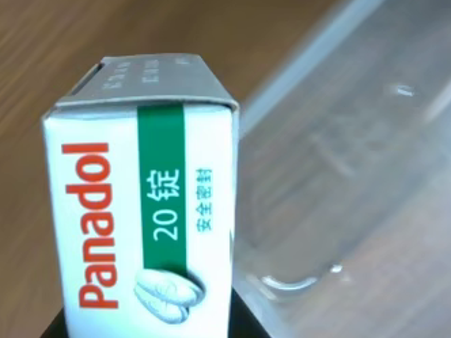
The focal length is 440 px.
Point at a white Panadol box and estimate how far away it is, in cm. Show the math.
Pixel: (141, 125)
Edge pixels: (55, 218), (233, 214)
Size in the image = √((233 - 55)² + (218 - 214)²) = 178 px
True size ≈ 2.3 cm
Distance from the camera = focal length × true size / size in the image = 440 × 2.3 / 178 = 5.7 cm
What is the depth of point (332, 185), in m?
0.276
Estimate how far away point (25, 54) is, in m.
0.285
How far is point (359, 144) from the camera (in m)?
0.273
